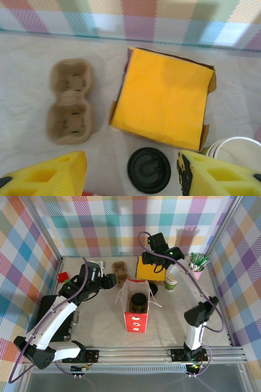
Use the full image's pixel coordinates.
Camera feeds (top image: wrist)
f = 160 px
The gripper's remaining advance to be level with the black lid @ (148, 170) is 17.2 cm.
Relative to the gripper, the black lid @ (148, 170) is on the right.
